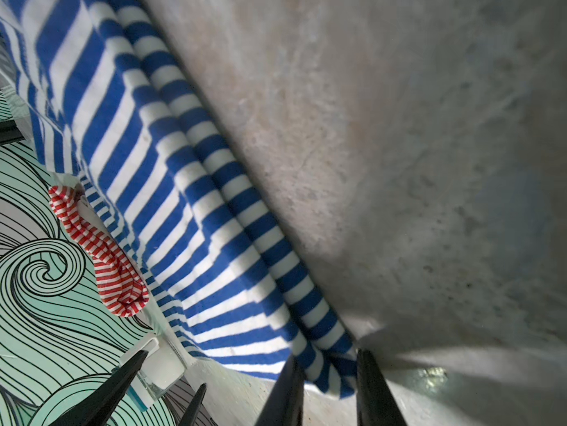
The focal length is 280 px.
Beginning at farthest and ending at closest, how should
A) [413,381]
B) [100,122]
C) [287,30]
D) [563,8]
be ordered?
[100,122]
[413,381]
[287,30]
[563,8]

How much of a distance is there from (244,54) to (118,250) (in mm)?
398

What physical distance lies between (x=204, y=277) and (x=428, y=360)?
8.1 cm

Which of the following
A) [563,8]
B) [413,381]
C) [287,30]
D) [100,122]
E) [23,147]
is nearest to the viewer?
[563,8]

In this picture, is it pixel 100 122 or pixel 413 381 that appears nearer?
pixel 413 381

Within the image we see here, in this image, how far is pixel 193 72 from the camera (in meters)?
0.084

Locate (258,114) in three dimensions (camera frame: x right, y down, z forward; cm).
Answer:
(-0.6, -2.4, 7.4)

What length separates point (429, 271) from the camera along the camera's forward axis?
2.25 inches

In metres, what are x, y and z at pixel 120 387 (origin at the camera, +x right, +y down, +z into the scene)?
(-0.121, 0.124, 0.236)

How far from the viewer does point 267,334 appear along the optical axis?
9.4 centimetres

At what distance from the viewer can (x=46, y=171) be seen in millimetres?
677

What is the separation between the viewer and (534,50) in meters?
0.030

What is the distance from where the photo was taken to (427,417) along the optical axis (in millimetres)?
82

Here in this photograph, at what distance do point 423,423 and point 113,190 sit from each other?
13.8cm

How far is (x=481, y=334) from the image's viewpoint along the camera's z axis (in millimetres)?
54

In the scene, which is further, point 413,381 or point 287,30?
point 413,381

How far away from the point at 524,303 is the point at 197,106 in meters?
0.092

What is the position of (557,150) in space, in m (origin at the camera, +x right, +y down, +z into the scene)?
(0.038, -0.008, 0.032)

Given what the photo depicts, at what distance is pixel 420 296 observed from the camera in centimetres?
6.2

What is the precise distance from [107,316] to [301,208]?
0.742 m

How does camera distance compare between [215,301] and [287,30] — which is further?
[215,301]

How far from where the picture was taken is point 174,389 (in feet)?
2.307

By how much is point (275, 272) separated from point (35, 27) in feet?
0.321
